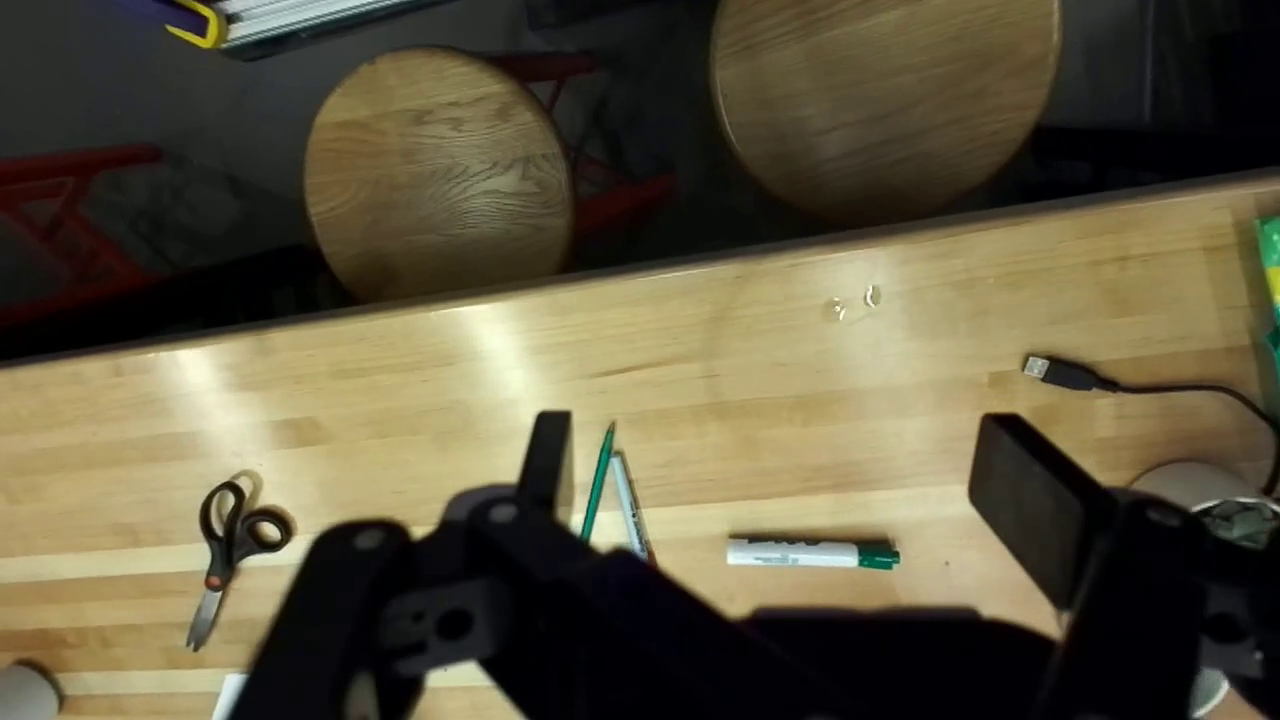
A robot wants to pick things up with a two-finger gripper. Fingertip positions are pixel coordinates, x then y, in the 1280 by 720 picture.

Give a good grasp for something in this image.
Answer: [[802, 582], [812, 508]]

